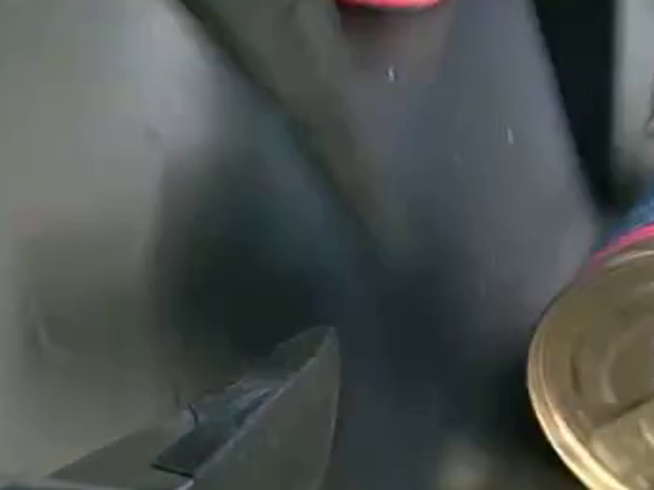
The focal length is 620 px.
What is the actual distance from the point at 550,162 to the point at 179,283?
11.7cm

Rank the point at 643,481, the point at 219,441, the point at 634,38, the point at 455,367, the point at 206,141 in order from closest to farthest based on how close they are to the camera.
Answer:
the point at 219,441, the point at 634,38, the point at 643,481, the point at 455,367, the point at 206,141

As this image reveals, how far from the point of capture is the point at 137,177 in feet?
0.541

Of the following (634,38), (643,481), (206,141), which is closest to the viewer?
(634,38)

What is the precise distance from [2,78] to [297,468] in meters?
0.140

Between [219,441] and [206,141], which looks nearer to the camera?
[219,441]

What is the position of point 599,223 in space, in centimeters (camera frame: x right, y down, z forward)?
(8.3, -0.7, 17.8)

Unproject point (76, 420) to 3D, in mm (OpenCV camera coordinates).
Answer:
(-47, 34, 129)

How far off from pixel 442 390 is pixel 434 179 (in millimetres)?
65

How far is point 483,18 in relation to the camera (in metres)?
0.230

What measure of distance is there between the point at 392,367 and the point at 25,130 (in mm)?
108

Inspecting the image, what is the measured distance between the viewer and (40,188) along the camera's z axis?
6.26 inches

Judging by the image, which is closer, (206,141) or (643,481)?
(643,481)

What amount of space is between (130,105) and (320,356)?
112 mm

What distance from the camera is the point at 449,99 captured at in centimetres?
20.0

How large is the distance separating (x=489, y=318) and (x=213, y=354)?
67 millimetres

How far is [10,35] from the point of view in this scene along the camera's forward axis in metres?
0.187

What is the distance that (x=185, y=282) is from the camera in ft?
0.491

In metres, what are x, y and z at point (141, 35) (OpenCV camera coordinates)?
(-0.053, -0.062, 0.194)

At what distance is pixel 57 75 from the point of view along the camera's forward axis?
181 millimetres

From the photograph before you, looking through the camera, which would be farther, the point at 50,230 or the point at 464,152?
the point at 464,152

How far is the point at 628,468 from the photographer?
0.376ft

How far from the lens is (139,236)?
0.509 ft
